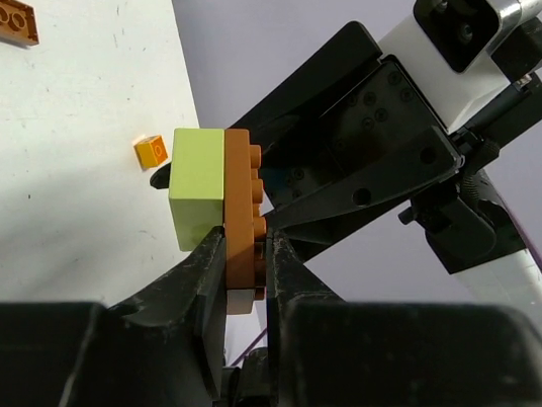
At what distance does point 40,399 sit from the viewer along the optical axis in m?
0.031

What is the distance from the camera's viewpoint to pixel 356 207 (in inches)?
6.99

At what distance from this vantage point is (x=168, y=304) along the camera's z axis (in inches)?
3.08

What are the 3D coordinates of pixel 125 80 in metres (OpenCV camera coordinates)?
(-0.177, -0.150, 0.474)

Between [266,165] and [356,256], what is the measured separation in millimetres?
540

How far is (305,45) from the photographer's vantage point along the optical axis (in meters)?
0.647

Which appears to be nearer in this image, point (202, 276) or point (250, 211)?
point (202, 276)

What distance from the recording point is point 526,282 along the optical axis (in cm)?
31.4

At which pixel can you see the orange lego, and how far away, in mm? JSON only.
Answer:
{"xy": [241, 211], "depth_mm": 137}

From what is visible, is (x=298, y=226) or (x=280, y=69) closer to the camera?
(x=298, y=226)

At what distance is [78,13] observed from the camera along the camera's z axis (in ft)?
1.319

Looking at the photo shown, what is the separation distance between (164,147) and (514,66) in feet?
1.351

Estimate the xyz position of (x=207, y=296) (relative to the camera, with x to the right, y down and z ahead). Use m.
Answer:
(-0.014, 0.020, 0.086)

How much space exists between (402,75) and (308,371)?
18.0 cm

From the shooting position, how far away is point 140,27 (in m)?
0.518

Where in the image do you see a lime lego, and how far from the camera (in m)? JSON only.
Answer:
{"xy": [197, 188], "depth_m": 0.140}

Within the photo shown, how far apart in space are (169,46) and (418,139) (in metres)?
0.516

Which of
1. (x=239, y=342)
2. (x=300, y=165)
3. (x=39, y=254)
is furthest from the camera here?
(x=239, y=342)

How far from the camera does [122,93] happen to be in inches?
18.28
